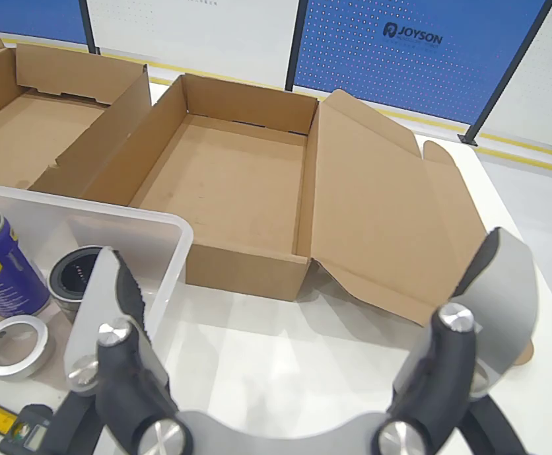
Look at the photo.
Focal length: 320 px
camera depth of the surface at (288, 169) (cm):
45.7
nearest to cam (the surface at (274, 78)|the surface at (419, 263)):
surface at (419, 263)
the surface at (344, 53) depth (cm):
216.2
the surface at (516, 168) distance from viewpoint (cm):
214.5
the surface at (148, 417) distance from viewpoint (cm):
6.4
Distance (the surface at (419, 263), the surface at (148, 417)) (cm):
32.7
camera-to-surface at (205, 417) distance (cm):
6.2
